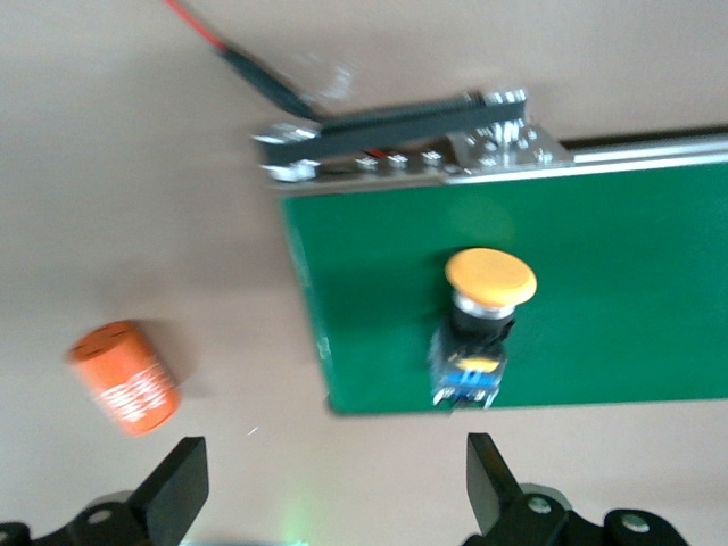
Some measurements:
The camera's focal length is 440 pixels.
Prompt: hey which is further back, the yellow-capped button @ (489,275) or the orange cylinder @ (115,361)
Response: Between the yellow-capped button @ (489,275) and the orange cylinder @ (115,361), the object deeper in the scene is the orange cylinder.

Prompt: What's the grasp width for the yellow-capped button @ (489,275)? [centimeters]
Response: The width of the yellow-capped button @ (489,275) is 2.8 cm.

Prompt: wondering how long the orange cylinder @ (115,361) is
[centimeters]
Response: The longest side of the orange cylinder @ (115,361) is approximately 8.7 cm.

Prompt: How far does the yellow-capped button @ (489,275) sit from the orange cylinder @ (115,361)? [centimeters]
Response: distance from the orange cylinder @ (115,361) to the yellow-capped button @ (489,275) is roughly 26.6 cm

